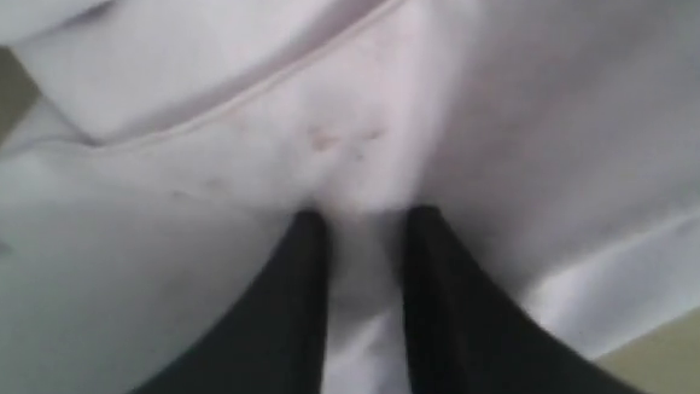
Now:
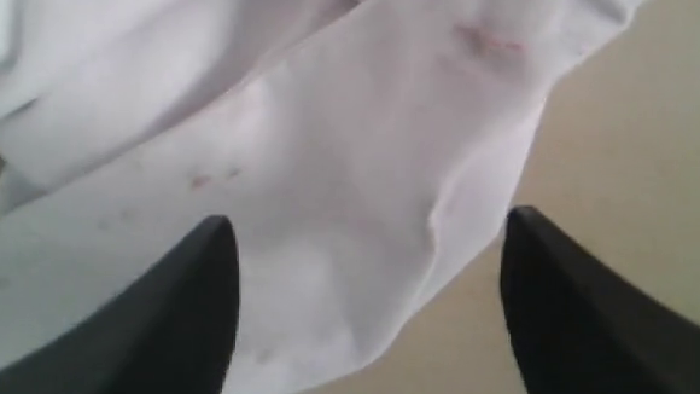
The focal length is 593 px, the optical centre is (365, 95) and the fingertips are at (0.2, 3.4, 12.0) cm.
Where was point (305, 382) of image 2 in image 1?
out of view
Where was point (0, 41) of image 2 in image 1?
out of view
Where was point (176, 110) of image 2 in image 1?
[298, 40]
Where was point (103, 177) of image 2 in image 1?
[188, 129]
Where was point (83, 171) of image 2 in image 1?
[162, 119]
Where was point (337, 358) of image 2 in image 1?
out of view
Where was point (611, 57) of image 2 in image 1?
out of view
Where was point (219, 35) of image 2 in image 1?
out of view
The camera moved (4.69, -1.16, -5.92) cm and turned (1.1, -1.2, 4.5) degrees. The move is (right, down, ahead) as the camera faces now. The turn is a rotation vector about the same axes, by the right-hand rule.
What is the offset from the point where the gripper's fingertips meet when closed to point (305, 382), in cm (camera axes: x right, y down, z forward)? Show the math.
Same point in image 1: out of view, so can't triangulate
Depth by eye ≈ 17.9 cm
Right of the camera = (x - centre x) * depth / focal length = (305 - 365) * 17.9 / 593 = -1.8 cm
Down from the camera = (y - centre y) * depth / focal length = (382 - 95) * 17.9 / 593 = 8.7 cm
Offset = (right, down, depth) - fingertips = (-1.8, 8.7, 17.9) - (0.2, 3.4, 12.0) = (-2.0, 5.3, 5.9) cm
Between the fingers? no
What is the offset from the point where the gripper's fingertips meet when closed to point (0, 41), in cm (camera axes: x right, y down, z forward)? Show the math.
Same point in image 1: out of view, so can't triangulate
Depth by eye ≈ 15.6 cm
Right of the camera = (x - centre x) * depth / focal length = (0 - 365) * 15.6 / 593 = -9.6 cm
Down from the camera = (y - centre y) * depth / focal length = (41 - 95) * 15.6 / 593 = -1.4 cm
Offset = (right, down, depth) - fingertips = (-9.6, -1.4, 15.6) - (0.2, 3.4, 12.0) = (-9.8, -4.8, 3.6) cm
Between the fingers? no
